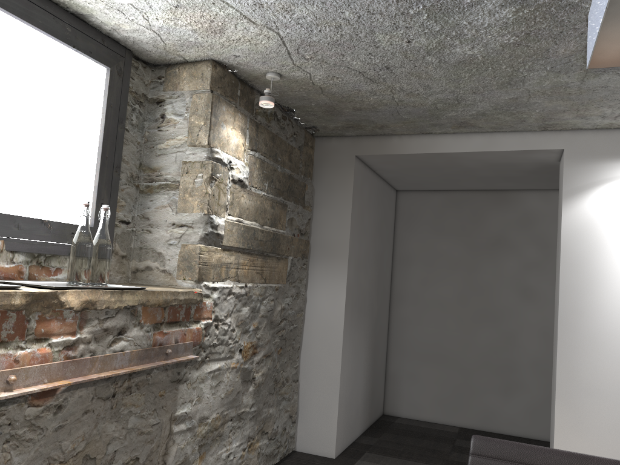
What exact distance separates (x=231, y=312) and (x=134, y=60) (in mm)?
1298

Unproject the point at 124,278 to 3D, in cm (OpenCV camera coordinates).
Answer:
(-87, 21, 251)

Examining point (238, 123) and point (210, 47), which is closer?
point (210, 47)

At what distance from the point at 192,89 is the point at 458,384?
11.0 feet

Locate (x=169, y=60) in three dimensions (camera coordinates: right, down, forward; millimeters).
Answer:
(-673, -827, 2579)

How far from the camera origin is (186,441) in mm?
2348

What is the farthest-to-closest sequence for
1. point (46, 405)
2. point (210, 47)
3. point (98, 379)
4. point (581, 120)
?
point (581, 120), point (210, 47), point (98, 379), point (46, 405)

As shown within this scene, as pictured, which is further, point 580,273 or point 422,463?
point 422,463

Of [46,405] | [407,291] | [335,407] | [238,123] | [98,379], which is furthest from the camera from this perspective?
[407,291]

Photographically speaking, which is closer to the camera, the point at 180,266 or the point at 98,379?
the point at 98,379

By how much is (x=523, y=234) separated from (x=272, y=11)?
326 centimetres

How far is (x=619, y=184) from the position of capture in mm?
3074

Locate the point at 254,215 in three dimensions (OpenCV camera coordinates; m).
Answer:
(-0.30, -0.09, 2.92)

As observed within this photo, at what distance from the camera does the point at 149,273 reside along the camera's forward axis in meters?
2.52

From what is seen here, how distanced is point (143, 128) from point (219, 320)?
1.00 meters

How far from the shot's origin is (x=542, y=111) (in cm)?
291

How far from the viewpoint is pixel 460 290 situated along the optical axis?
15.2 ft

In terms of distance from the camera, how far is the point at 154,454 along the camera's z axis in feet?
7.04

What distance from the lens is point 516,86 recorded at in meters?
2.59

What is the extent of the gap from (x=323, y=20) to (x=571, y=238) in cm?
201

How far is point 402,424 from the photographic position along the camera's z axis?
14.7 ft

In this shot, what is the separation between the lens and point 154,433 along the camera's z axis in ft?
7.00

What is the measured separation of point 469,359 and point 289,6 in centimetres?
351
